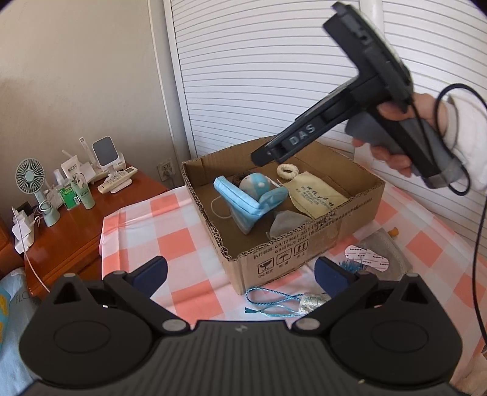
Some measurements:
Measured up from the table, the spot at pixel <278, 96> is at 104 mm.
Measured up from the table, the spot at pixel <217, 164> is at 43 mm.
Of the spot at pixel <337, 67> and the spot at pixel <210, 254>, the spot at pixel <337, 67> is higher.
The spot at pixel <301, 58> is 222 mm above the table.
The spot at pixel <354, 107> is 210 mm above the table.
